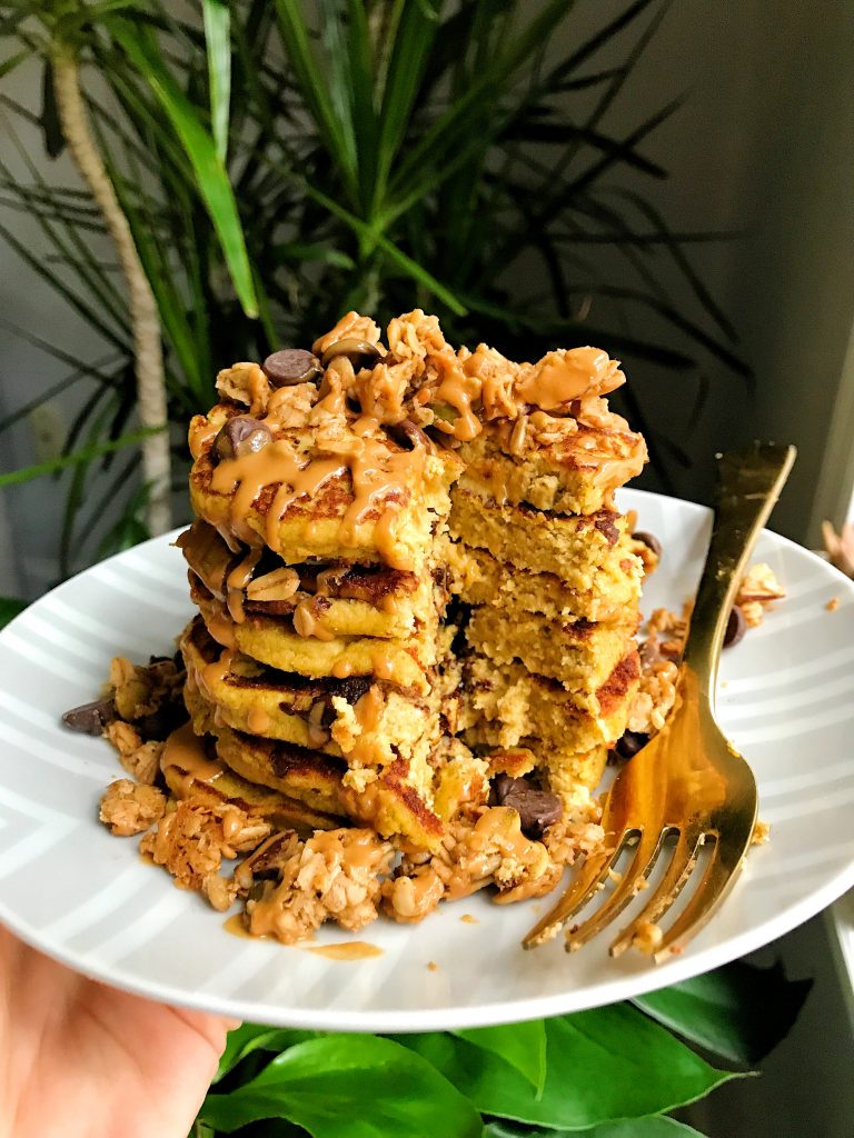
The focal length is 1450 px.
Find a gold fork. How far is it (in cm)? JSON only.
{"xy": [686, 752], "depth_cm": 38.4}
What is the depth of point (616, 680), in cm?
40.7
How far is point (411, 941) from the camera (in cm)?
33.7
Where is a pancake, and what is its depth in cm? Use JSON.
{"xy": [325, 492], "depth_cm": 35.4}
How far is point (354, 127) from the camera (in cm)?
51.9
